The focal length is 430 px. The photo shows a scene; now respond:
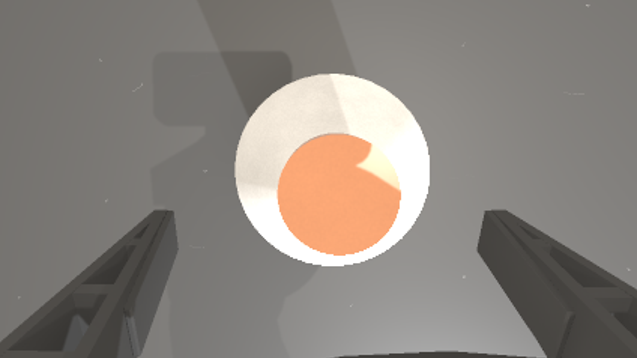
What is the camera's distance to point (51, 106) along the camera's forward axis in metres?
0.265

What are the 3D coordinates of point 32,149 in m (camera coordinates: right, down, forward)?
(-0.195, -0.019, 0.269)

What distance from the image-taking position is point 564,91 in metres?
0.271

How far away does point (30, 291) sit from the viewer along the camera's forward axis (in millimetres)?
282

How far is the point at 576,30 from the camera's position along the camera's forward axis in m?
0.266

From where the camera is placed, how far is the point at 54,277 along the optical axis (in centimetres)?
28.1

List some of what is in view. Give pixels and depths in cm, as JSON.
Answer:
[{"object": "bottle", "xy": [332, 172], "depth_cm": 10.7}]

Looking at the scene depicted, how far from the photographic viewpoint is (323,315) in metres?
0.287

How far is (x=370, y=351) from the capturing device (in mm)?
291

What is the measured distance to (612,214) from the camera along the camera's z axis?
28.1cm
